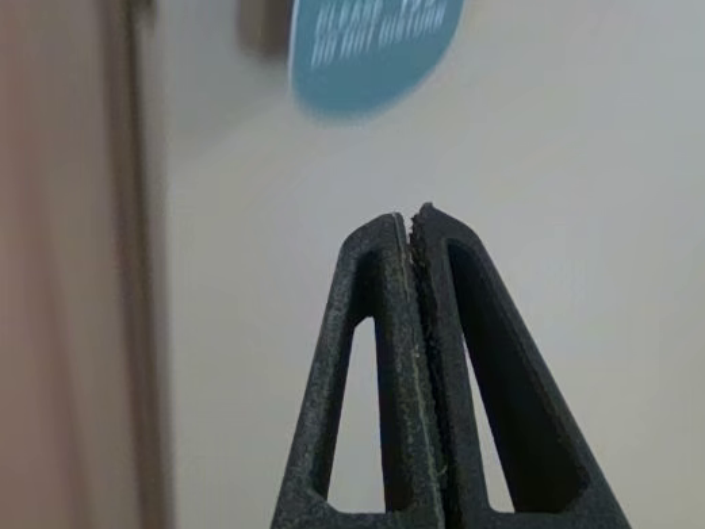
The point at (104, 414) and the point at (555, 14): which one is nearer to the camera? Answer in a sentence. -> Between the point at (555, 14) and the point at (104, 414), the nearer to the camera turns out to be the point at (555, 14).
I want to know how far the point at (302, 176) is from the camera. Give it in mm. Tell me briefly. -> The depth of the point at (302, 176) is 451 mm.
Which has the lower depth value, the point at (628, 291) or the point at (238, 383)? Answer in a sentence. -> Checking the point at (628, 291) against the point at (238, 383), the one with less depth is the point at (238, 383).
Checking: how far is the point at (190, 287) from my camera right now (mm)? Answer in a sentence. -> The camera sees the point at (190, 287) at a depth of 468 mm.
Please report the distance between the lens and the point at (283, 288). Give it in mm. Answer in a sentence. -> The distance from the camera to the point at (283, 288) is 497 mm.
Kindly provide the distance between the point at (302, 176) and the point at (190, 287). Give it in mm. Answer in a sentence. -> The distance from the point at (302, 176) to the point at (190, 287) is 85 mm.
